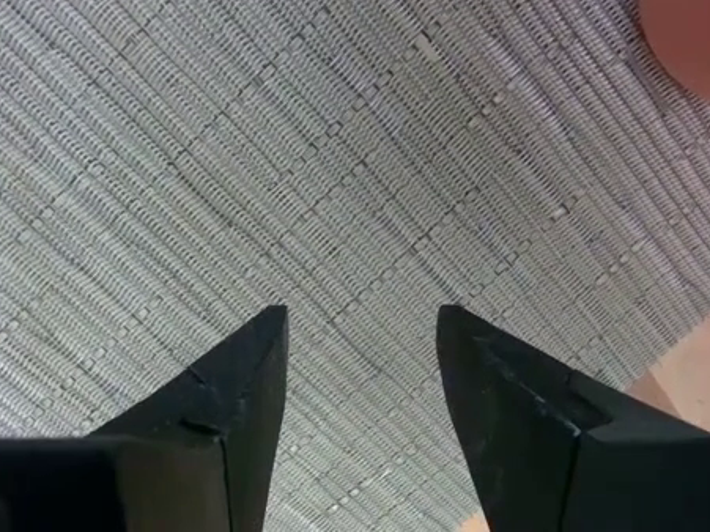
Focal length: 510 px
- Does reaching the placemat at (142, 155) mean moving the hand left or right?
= left
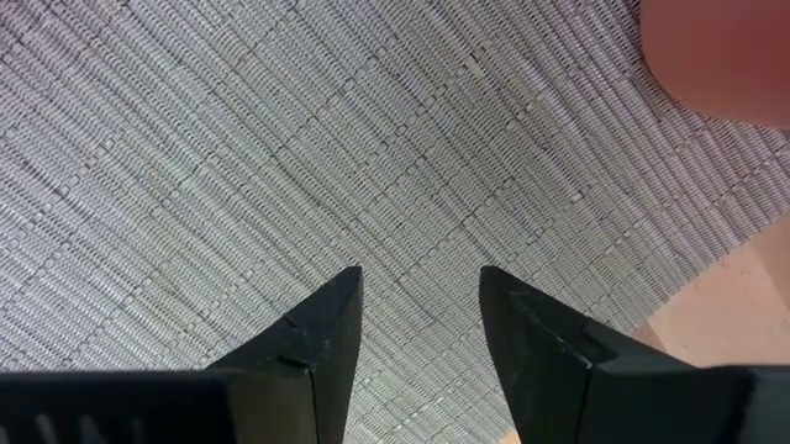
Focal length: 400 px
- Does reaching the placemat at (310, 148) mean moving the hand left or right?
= left
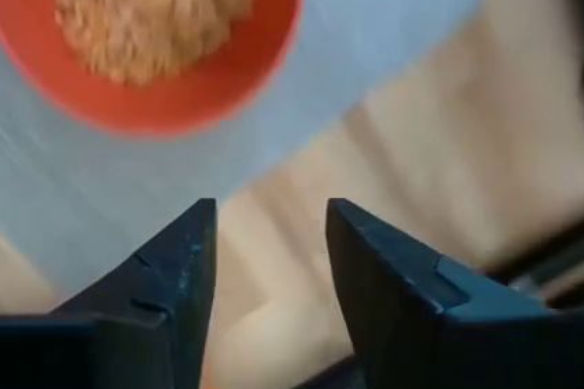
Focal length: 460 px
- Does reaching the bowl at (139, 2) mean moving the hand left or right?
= left
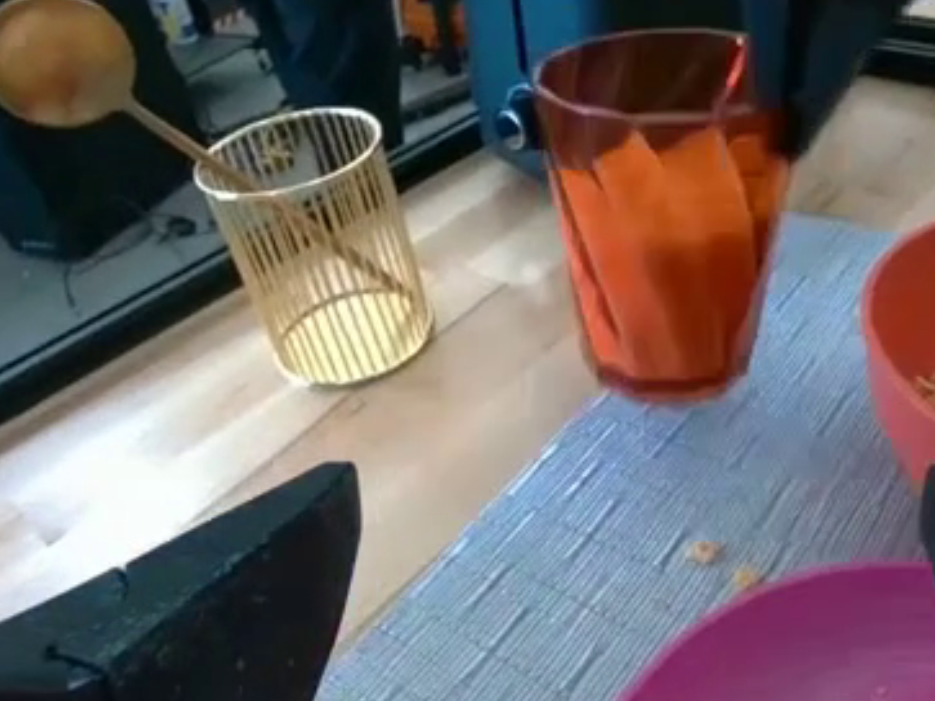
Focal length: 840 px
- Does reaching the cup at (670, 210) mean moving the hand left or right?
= right
